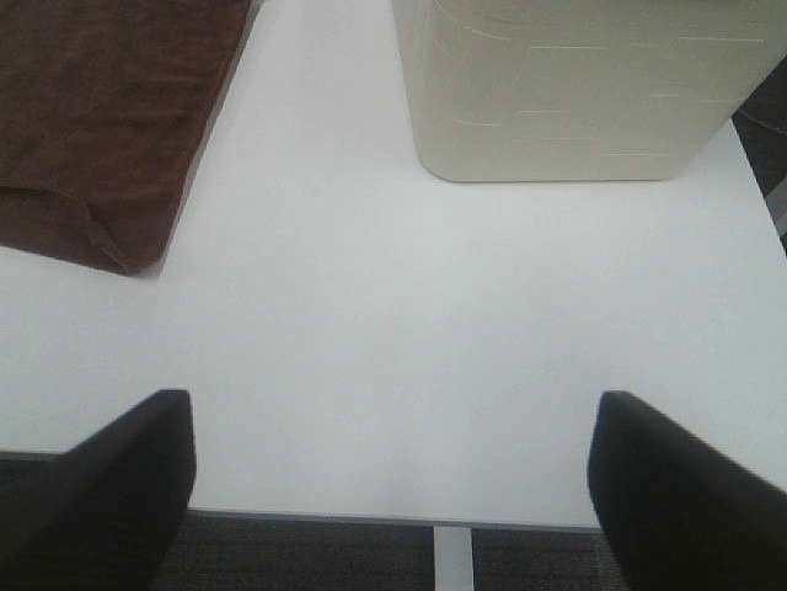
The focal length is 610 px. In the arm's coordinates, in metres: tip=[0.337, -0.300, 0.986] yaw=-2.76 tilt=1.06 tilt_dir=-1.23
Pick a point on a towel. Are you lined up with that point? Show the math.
Towel: at (105, 123)
Where the gripper would land if it went straight down: below the image
Gap right in the image ≈ -0.195 m
Gap up in the image ≈ 0.333 m
Image right, in the arm's axes = (cos(yaw), sin(yaw)) = (cos(-2.76), sin(-2.76)) = (-0.928, -0.372)
Image up, in the arm's axes = (-sin(yaw), cos(yaw)) = (0.372, -0.928)
Move = gap right × image right + gap up × image up = -0.195 × (-0.928, -0.372) + 0.333 × (0.372, -0.928) = (0.305, -0.236) m
Target = tip + move = (0.337, -0.300) + (0.305, -0.236) = (0.642, -0.536) m
Distance to move = √(0.305² + (-0.236)²) = 0.386 m
Lined up (within 0.02 m)? 0.386 ≥ 0.02, so no
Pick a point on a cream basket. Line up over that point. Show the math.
Cream basket: at (566, 86)
Where the gripper would land if it went straight down: below the image
Gap right in the image ≈ 0.118 m
Gap up in the image ≈ 0.277 m
Image right, in the arm's axes = (cos(yaw), sin(yaw)) = (cos(-2.76), sin(-2.76)) = (-0.928, -0.372)
Image up, in the arm's axes = (-sin(yaw), cos(yaw)) = (0.372, -0.928)
Move = gap right × image right + gap up × image up = 0.118 × (-0.928, -0.372) + 0.277 × (0.372, -0.928) = (-0.006, -0.301) m
Target = tip + move = (0.337, -0.300) + (-0.006, -0.301) = (0.331, -0.601) m
Distance to move = √((-0.006)² + (-0.301)²) = 0.301 m
Lined up already (within 0.02 m)? 0.301 ≥ 0.02, so no
